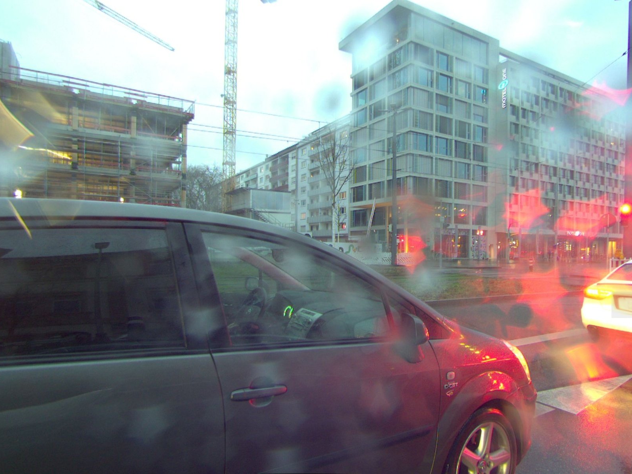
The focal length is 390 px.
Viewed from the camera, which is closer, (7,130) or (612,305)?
(612,305)

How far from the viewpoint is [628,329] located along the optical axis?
5.26 m

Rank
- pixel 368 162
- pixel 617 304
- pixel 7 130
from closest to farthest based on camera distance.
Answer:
pixel 617 304 → pixel 7 130 → pixel 368 162

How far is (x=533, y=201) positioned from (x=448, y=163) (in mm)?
20217

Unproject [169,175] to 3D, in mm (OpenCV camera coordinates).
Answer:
(-16438, -6624, 43165)

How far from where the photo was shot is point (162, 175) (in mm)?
41076

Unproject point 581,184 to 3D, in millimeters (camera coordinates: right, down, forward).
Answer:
(51351, -9831, 77095)

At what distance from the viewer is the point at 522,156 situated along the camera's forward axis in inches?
2618

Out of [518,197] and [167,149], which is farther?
[518,197]

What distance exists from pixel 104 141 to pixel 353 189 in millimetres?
38427

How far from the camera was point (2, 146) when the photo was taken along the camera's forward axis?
35403mm

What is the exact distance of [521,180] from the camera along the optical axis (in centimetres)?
6704

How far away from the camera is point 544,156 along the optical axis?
70.2m

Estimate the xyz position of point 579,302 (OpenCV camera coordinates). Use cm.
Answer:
(390, 94, 589)

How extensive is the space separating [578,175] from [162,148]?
75198 millimetres

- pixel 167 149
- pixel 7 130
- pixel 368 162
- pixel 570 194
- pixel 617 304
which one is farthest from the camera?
pixel 570 194

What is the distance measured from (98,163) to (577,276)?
49.1m

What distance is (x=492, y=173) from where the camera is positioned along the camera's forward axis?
214 ft

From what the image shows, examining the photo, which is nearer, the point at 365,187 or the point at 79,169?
the point at 79,169

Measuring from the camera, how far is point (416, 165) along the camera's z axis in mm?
56423

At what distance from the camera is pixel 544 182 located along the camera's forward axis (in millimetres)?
69947

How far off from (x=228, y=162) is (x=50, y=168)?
31.6 m

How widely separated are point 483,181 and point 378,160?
18.0 meters
